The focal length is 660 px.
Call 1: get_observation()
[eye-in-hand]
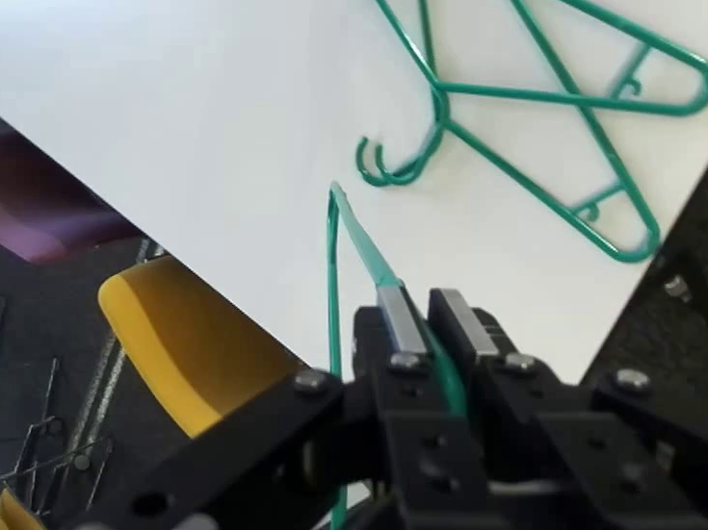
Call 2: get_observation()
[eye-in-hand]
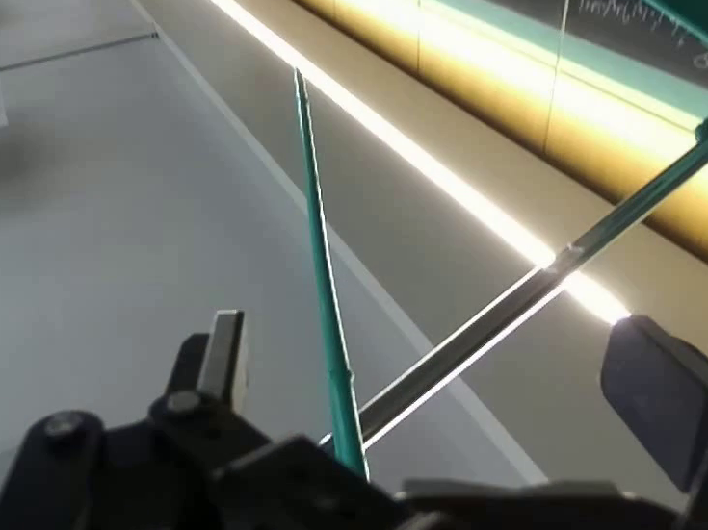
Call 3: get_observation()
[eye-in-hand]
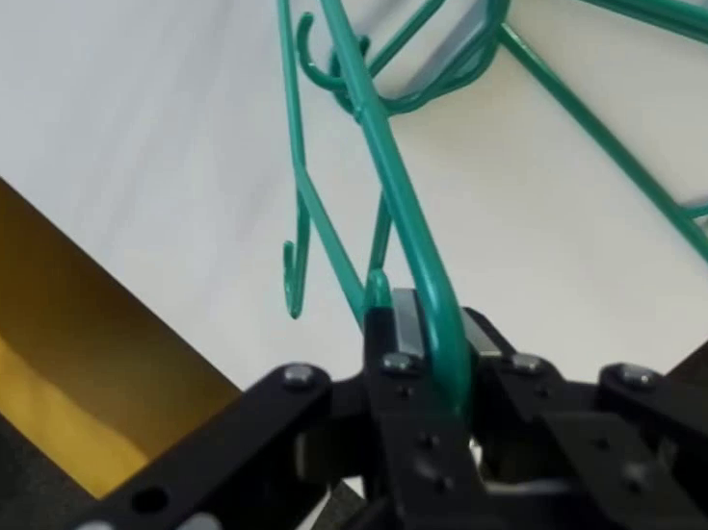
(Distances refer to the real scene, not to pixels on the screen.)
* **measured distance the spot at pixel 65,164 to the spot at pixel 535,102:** 38.7 cm
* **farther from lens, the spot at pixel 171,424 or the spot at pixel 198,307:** The spot at pixel 171,424
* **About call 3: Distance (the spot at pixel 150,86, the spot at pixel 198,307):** 18.6 cm
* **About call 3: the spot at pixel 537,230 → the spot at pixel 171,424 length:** 44.3 cm
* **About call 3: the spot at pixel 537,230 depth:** 44.0 cm
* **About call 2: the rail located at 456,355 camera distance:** 52.3 cm
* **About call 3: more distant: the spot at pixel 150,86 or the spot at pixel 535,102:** The spot at pixel 150,86
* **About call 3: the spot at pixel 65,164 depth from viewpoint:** 55.4 cm
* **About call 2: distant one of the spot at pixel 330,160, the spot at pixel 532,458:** The spot at pixel 330,160
